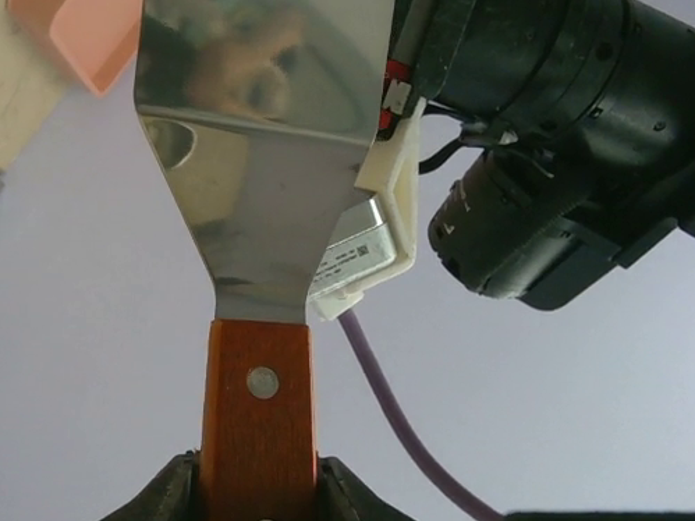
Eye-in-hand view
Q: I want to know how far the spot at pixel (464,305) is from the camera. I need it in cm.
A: 70.5 cm
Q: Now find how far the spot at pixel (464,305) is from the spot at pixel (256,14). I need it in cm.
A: 63.6 cm
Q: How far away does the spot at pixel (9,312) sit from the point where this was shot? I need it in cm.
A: 64.7 cm
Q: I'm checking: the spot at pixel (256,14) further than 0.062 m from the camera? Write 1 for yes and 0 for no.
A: 1
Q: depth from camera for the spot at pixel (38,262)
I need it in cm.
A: 65.4 cm
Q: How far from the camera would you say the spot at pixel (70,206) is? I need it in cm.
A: 66.2 cm
